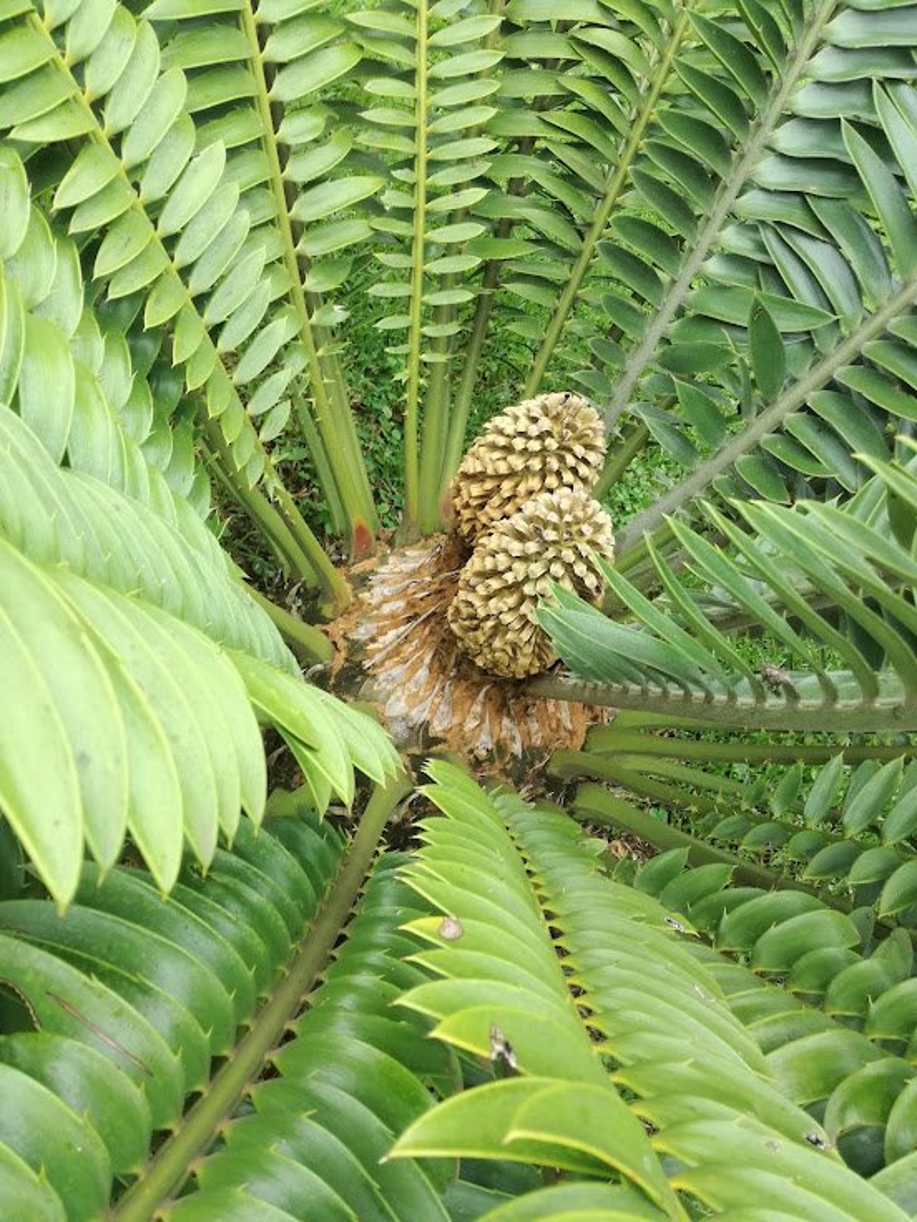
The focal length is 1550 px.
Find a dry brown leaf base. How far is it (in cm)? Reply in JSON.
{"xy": [441, 668], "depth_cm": 203.6}
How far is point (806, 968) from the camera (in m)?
1.586
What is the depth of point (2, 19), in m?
1.626
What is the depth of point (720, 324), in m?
2.022
